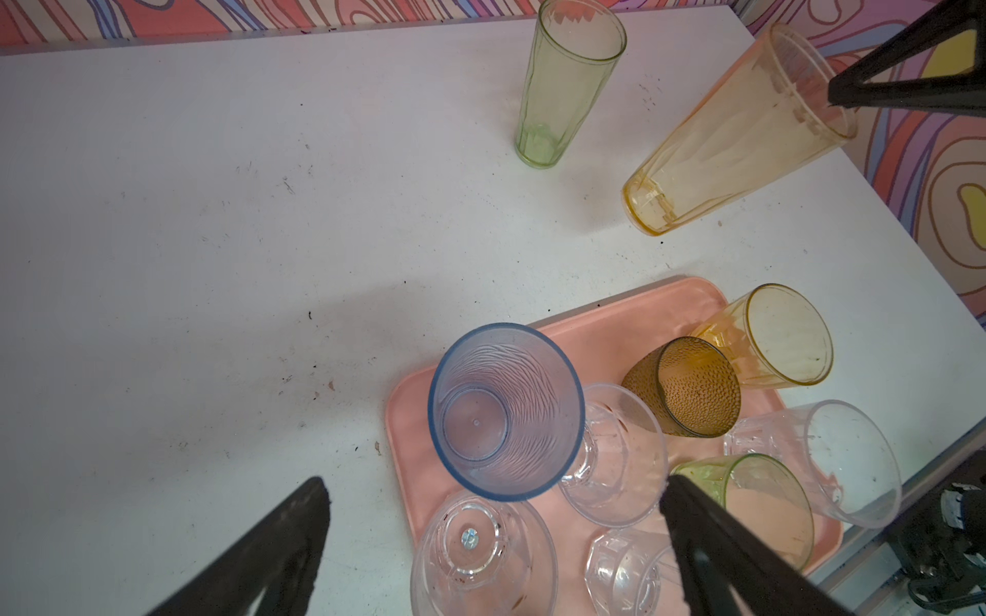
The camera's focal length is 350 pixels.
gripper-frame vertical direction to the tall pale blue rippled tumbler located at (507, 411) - down
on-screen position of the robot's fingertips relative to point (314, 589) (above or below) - above
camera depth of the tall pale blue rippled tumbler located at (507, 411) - 31 centimetres
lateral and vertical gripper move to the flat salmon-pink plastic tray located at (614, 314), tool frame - right 13 centimetres, then down 9 centimetres
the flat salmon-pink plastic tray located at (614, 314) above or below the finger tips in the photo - above
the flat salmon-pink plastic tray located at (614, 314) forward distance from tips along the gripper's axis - 26 centimetres
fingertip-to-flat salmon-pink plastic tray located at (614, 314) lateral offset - right 13 centimetres
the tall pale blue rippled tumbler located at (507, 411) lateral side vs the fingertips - right
